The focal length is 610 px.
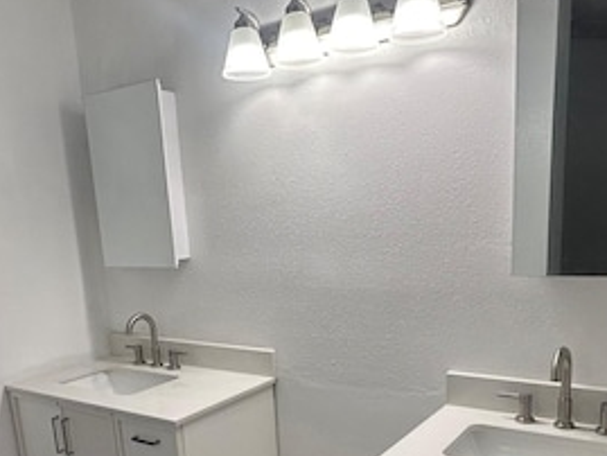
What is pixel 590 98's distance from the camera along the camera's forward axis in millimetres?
1528

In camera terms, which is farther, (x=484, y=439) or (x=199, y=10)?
(x=199, y=10)

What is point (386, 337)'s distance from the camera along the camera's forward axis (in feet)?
6.15

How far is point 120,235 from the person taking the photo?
2385 mm

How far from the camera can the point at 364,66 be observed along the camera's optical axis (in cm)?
190

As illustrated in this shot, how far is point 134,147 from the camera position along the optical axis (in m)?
2.31

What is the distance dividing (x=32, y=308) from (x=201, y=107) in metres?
1.03

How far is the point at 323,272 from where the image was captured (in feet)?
6.55

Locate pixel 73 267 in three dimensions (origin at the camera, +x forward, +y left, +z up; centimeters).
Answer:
(256, 96, -18)

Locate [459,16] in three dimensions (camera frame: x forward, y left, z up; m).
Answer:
(1.74, -0.41, 0.53)

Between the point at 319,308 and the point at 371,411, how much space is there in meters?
0.39

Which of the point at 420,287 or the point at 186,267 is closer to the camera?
the point at 420,287

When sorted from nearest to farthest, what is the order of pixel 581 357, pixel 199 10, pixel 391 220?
pixel 581 357
pixel 391 220
pixel 199 10

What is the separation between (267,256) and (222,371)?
1.59ft

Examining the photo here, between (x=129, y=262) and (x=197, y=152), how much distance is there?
1.67ft

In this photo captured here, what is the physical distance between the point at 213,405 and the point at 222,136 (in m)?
0.93

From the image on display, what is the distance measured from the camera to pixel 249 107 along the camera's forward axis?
2.13m

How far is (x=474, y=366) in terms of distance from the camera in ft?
5.65

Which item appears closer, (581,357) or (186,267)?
(581,357)

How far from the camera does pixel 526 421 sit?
5.24 ft

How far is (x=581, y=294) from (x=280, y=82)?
112cm

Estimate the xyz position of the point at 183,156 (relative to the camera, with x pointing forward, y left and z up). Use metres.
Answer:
(2.30, 0.43, 0.23)

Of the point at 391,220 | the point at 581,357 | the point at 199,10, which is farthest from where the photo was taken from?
the point at 199,10
